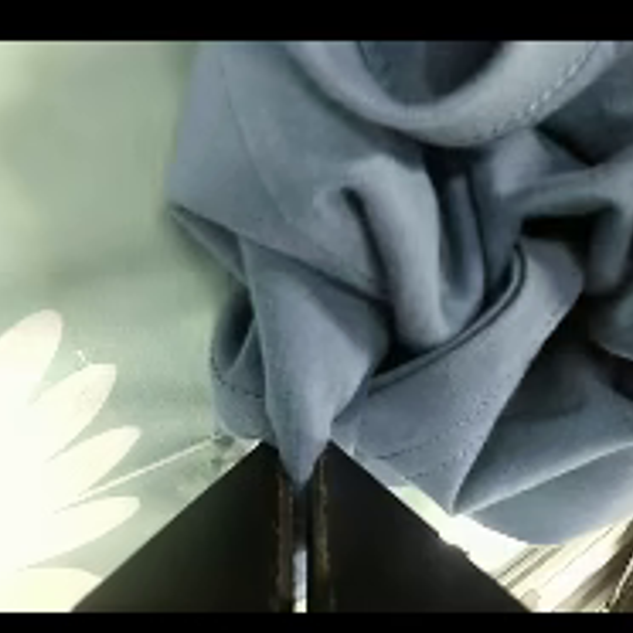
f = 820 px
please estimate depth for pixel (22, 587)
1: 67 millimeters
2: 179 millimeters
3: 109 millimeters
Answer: 2
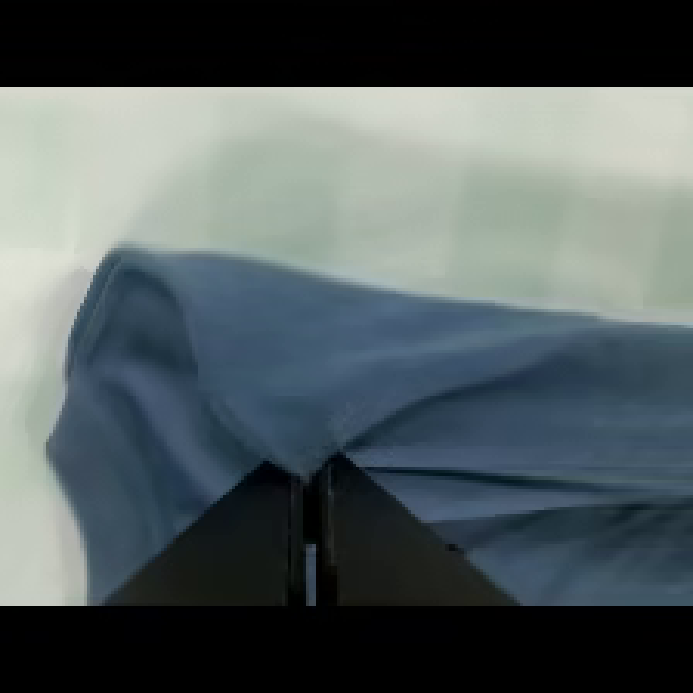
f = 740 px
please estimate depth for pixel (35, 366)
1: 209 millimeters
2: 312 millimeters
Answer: 1
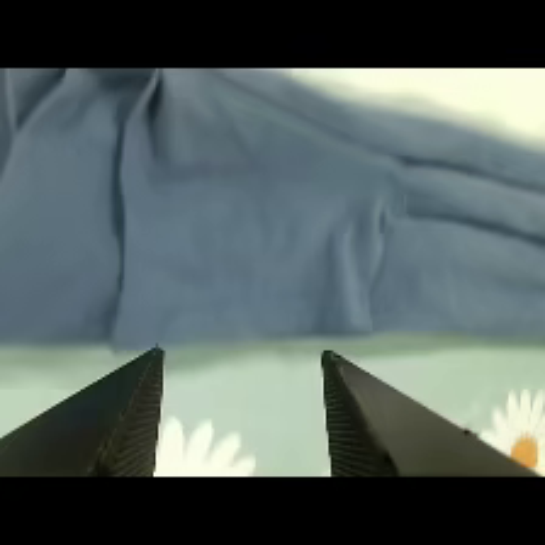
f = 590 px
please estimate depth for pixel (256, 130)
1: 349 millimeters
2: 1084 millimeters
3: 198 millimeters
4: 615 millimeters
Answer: 1
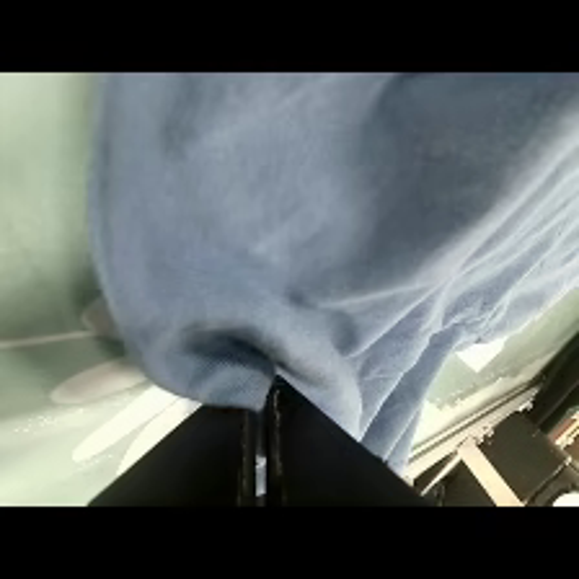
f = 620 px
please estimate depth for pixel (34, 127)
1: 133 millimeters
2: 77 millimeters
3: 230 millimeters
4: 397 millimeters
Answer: 2
